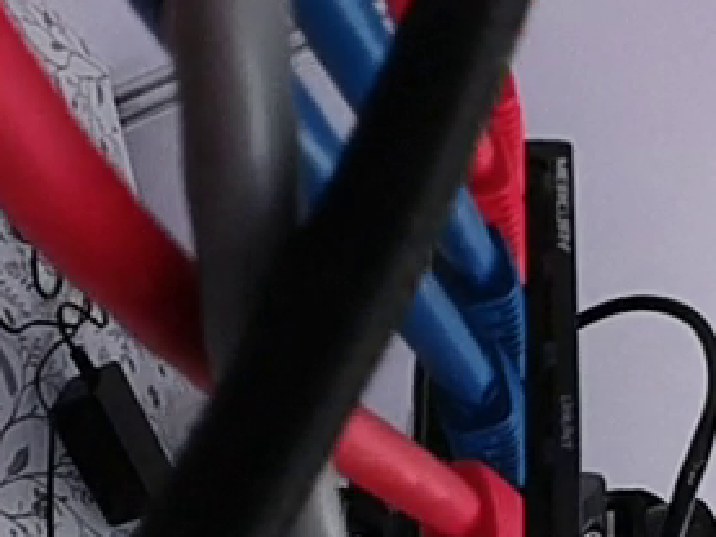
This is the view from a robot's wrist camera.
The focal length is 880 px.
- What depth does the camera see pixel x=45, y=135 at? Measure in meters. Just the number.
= 0.040
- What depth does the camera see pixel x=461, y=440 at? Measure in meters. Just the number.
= 0.096
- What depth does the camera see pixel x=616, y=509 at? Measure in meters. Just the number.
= 0.246
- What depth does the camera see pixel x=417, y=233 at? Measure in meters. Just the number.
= 0.043
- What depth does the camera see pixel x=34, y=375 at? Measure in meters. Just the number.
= 0.424
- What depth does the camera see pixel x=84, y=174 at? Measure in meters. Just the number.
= 0.042
